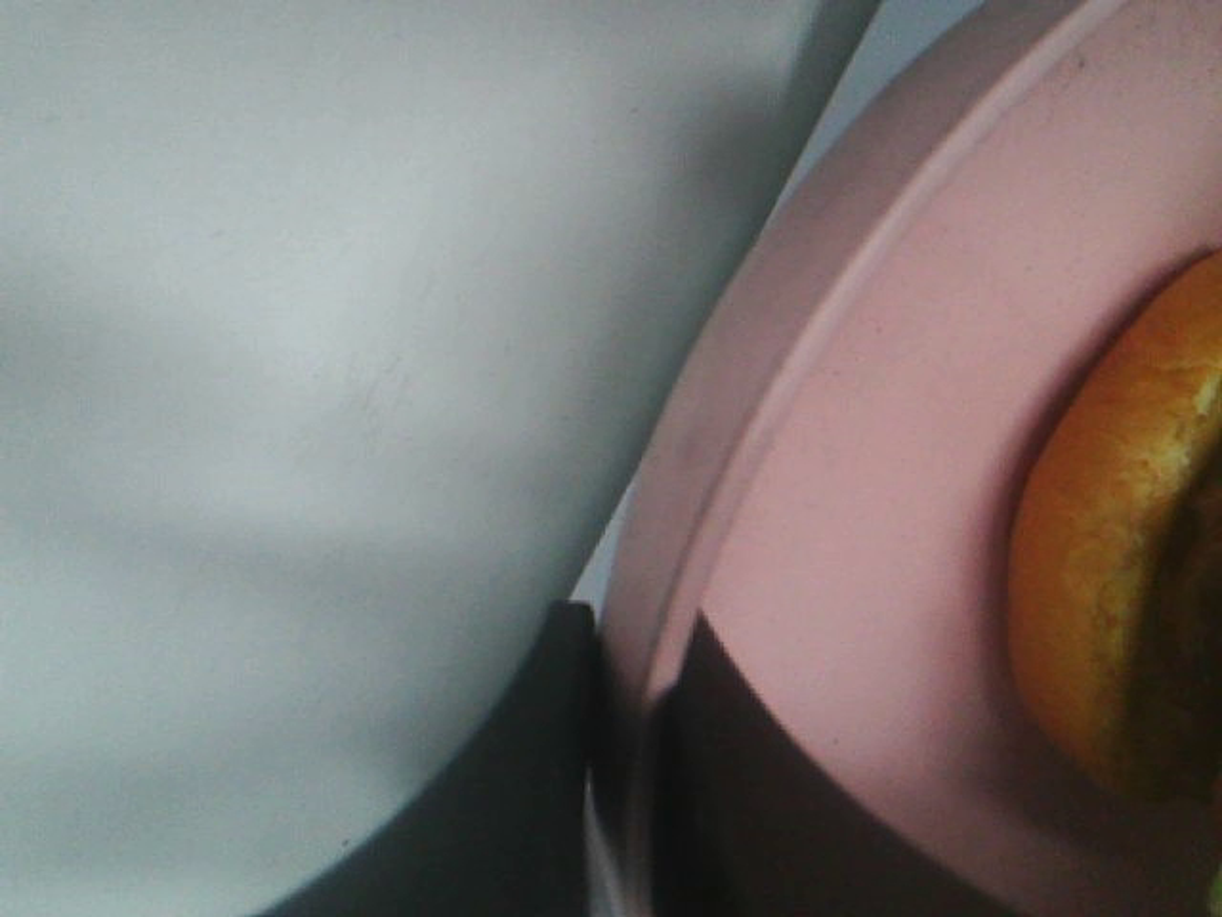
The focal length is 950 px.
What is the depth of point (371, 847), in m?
0.068
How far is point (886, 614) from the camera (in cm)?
13.1
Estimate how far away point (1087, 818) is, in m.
0.157
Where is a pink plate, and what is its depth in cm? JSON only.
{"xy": [860, 440], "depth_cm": 11.9}
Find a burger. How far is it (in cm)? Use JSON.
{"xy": [1119, 553], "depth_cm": 12.7}
